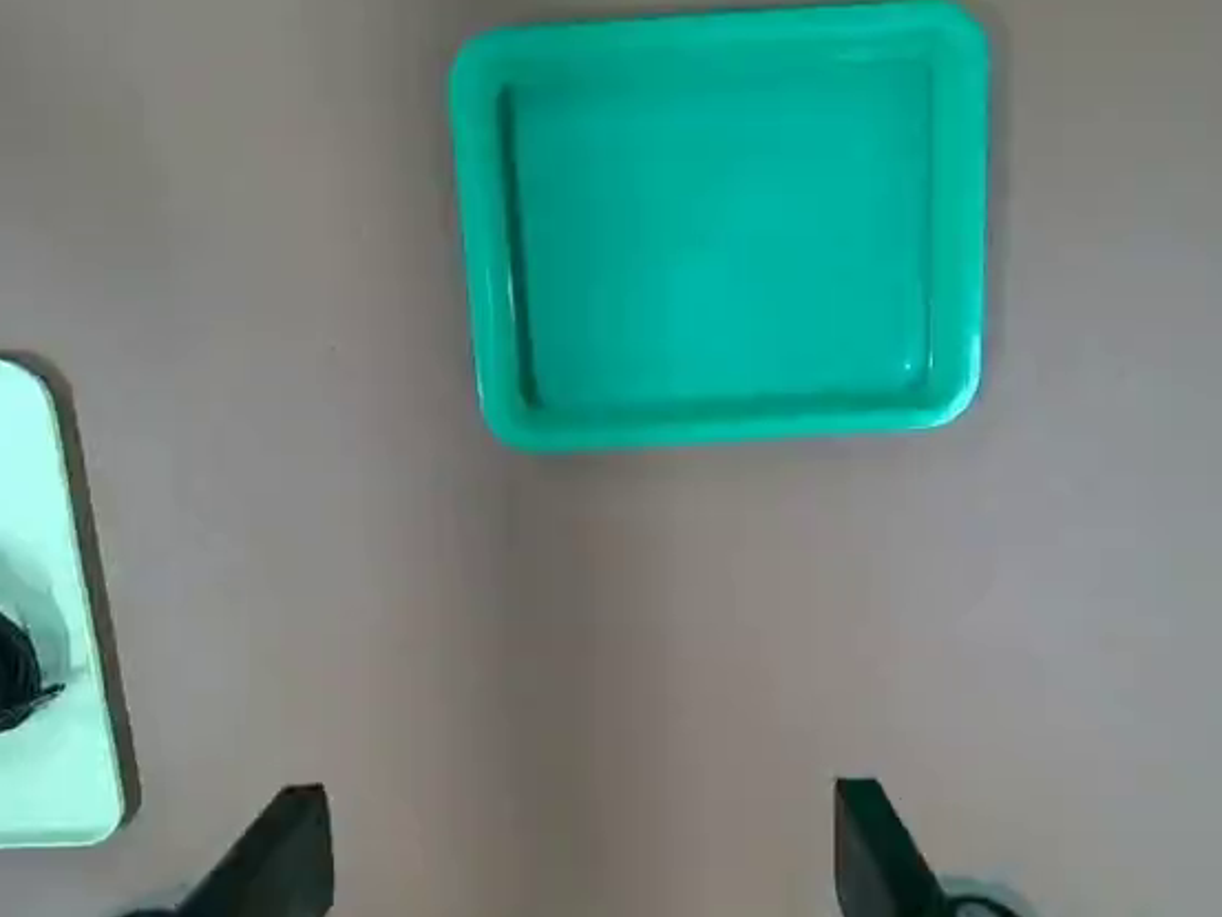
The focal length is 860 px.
### Tell me the width of the green tray at <723, 215> in the real world. (in cm) Tell me briefly.
The breadth of the green tray at <723, 215> is about 33.8 centimetres.

